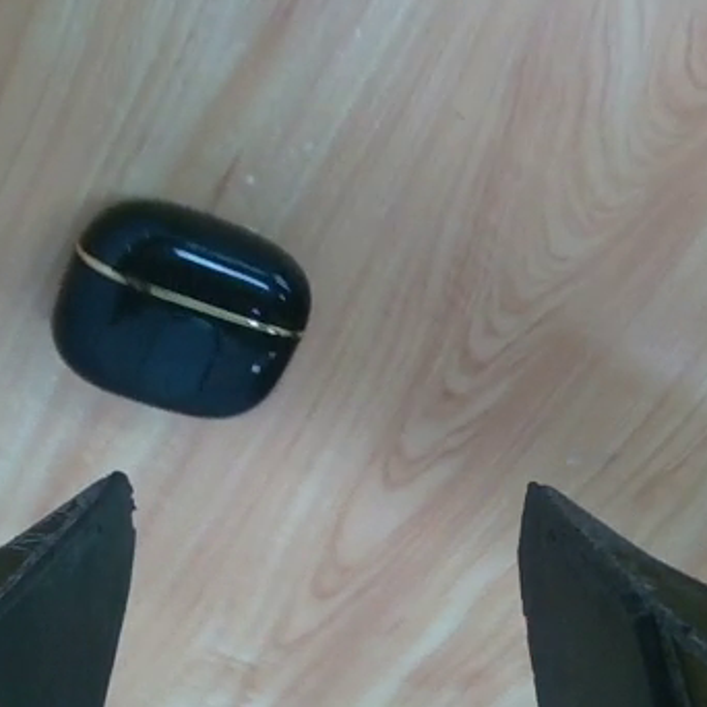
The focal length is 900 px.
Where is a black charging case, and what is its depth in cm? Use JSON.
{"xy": [187, 296], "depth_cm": 18.7}
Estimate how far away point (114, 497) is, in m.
0.13
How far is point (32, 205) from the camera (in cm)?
19.3
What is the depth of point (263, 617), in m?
0.27
